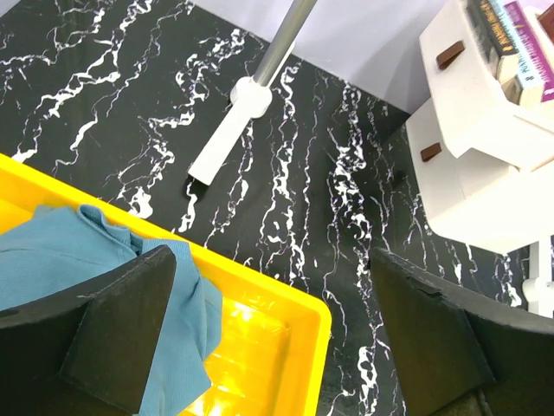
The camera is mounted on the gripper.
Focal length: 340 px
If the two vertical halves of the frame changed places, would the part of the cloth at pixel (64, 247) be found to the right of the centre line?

yes

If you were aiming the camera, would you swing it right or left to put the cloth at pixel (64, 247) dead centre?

left

